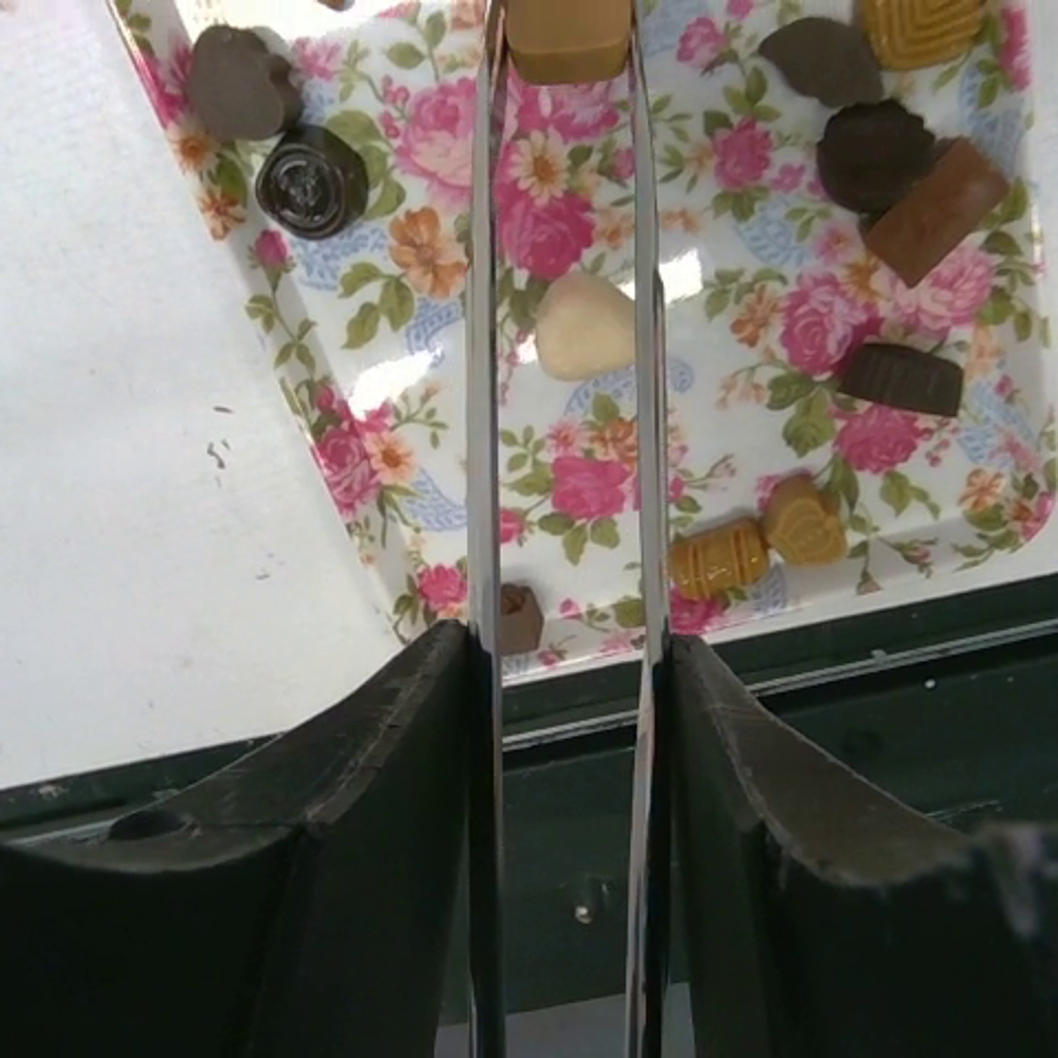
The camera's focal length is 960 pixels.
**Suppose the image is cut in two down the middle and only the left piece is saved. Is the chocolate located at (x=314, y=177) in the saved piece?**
yes

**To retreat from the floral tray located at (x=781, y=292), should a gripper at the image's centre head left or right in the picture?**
left

